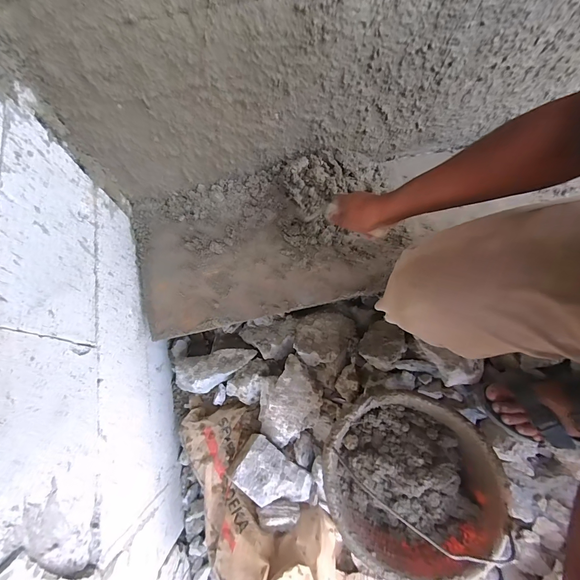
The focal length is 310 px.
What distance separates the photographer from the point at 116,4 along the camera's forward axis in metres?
0.340

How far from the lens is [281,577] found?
535 millimetres

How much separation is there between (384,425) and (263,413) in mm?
316

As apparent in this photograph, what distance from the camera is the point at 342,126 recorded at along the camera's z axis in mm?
641

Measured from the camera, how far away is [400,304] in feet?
1.361

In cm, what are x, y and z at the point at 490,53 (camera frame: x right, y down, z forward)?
(34.7, -41.5, 55.4)

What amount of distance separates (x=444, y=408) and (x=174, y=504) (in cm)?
63.6

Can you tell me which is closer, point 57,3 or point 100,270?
point 57,3

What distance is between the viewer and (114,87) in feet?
1.419

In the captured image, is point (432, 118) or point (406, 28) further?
point (432, 118)

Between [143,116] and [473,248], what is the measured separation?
1.758ft

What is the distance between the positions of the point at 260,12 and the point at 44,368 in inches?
20.65

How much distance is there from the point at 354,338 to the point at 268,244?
0.283 meters

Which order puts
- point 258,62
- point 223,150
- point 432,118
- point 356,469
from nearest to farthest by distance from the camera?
point 258,62
point 356,469
point 223,150
point 432,118

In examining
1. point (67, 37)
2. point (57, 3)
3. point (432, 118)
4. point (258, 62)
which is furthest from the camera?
point (432, 118)

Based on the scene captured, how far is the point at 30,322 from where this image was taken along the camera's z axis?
0.341 m

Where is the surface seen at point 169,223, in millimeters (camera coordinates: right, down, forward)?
(-288, -161, 714)

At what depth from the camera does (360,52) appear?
484 mm

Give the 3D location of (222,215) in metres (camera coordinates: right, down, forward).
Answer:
(-0.161, -0.177, 0.711)

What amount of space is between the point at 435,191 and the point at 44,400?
22.22 inches

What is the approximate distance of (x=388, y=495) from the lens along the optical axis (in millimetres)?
495

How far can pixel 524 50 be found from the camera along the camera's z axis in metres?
0.571

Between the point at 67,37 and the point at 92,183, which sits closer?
the point at 67,37
